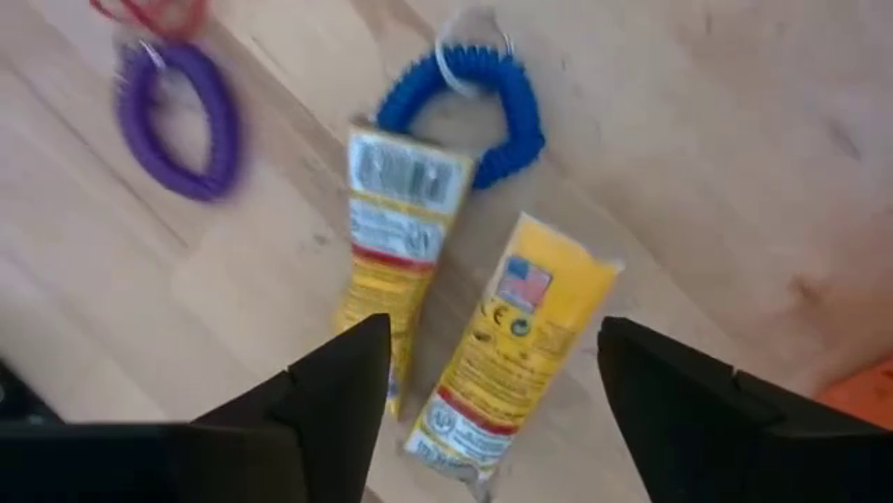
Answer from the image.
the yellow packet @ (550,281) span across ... 3.2 centimetres
